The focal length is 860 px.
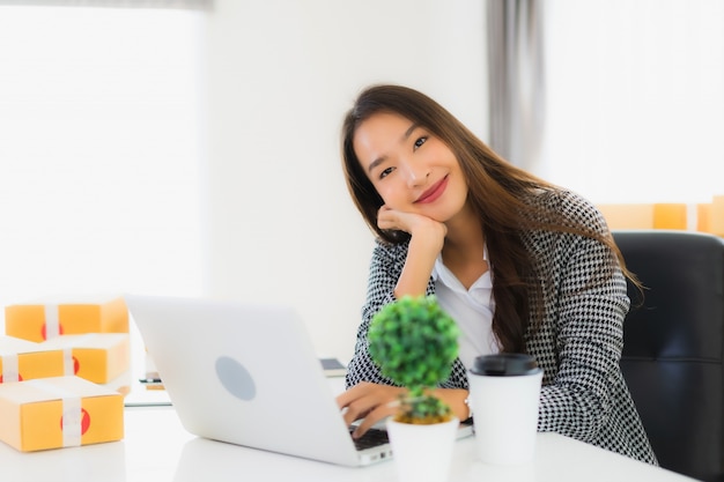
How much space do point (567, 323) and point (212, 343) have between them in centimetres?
60

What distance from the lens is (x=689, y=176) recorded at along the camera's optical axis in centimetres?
322

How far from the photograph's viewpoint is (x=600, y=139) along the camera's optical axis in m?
3.62

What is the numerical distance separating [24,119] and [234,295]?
4.06ft

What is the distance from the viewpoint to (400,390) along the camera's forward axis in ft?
3.92

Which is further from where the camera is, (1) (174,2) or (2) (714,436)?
(1) (174,2)

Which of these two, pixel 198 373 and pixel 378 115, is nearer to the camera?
pixel 198 373

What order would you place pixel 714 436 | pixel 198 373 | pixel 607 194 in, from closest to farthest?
pixel 198 373, pixel 714 436, pixel 607 194

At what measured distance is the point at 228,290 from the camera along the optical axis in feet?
13.3

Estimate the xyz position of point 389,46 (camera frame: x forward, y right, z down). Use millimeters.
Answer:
(4102, 130, -930)

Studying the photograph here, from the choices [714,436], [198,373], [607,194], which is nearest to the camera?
[198,373]

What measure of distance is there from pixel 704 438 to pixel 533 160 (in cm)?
263

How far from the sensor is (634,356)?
57.2 inches

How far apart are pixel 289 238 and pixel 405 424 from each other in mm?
3301

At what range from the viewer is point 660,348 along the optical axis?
1.42 metres

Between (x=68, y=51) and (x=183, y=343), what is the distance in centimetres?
321

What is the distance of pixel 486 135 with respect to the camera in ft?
13.4

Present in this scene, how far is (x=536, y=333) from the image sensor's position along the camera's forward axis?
56.7 inches

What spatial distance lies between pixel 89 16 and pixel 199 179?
885mm

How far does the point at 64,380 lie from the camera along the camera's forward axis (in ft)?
4.12

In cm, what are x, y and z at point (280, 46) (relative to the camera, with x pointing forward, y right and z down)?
(403, -38, -91)

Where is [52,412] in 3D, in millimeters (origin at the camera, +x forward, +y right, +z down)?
(1107, -400, 221)

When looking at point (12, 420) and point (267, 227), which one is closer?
point (12, 420)
